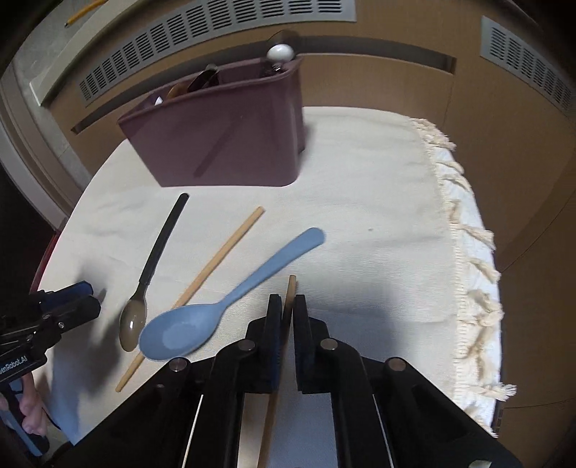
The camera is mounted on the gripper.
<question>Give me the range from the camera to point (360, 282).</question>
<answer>Approximately 14.2 cm.</answer>
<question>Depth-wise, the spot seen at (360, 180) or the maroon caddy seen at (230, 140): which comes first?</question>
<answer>The maroon caddy is closer.</answer>
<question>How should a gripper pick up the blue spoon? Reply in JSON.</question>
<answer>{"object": "blue spoon", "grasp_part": "handle", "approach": "from above, with the jaws closing across the handle", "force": "gentle but firm"}</answer>
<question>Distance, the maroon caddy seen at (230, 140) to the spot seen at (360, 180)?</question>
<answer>~12.2 cm</answer>
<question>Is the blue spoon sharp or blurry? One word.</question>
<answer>Sharp</answer>
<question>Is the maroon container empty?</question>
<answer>No, it has some utensils in it.</answer>
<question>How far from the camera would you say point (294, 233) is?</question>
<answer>Looks like 17.3 cm.</answer>
